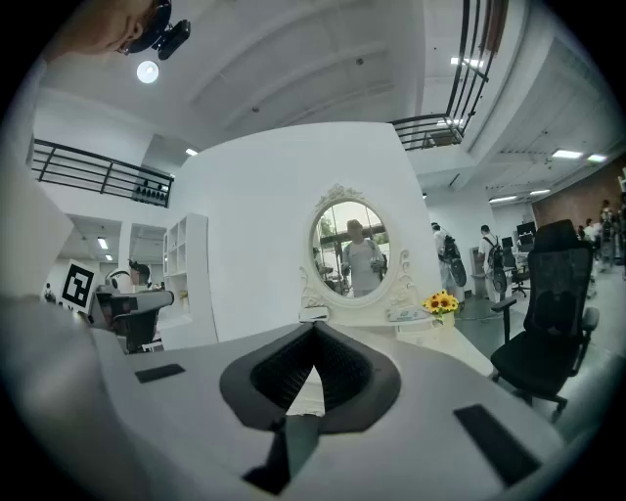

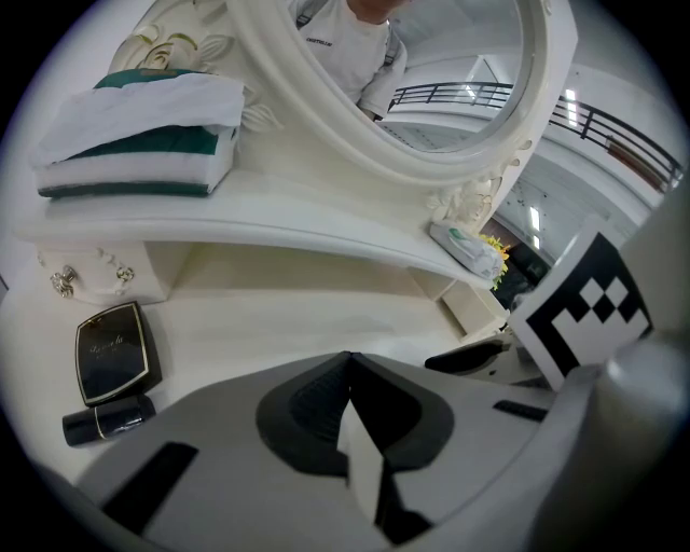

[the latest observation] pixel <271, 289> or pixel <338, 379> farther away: pixel <271, 289>
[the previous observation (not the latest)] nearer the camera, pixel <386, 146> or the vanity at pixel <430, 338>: vanity at pixel <430, 338>
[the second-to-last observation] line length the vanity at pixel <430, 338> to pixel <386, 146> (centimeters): 106.8
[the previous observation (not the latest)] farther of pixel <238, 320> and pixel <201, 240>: pixel <201, 240>
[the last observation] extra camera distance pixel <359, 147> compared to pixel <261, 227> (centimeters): 6.7
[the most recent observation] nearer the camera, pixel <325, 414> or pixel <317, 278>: pixel <325, 414>
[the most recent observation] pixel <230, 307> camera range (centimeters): 12.6
